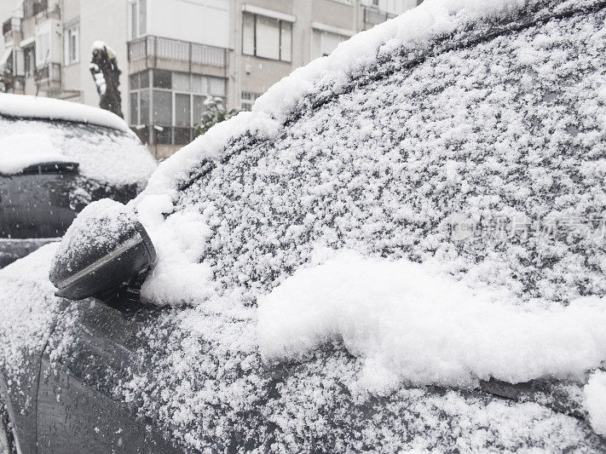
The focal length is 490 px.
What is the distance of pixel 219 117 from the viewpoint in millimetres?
9324

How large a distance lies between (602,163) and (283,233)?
64cm

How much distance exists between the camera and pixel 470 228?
0.90 m

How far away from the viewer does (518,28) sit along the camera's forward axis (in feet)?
3.29

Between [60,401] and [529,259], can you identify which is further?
[60,401]

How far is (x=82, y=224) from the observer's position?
1.33 metres

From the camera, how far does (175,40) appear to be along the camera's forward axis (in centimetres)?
1937

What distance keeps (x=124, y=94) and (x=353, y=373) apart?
21.5 m

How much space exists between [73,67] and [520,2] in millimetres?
25267

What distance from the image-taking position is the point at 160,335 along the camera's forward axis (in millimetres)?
1219

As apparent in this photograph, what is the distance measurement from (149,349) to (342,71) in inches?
33.5

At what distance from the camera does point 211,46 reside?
2014 cm

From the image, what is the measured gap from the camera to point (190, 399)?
3.45 ft

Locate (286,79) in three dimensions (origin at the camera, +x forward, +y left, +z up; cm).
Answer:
(136, 4, 41)

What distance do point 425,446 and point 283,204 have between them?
2.07ft

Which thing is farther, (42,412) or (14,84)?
(14,84)

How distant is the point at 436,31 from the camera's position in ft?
3.66

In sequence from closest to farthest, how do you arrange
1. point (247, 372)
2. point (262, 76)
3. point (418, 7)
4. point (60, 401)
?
point (247, 372) → point (418, 7) → point (60, 401) → point (262, 76)

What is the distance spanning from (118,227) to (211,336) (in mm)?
384

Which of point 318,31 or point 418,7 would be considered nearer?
point 418,7

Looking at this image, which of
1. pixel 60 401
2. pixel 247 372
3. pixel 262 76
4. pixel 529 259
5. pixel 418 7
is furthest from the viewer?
pixel 262 76

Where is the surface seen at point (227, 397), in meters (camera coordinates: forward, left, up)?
(1.00, 0.15, -0.35)

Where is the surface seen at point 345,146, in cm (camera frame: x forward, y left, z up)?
(115, -10, 19)
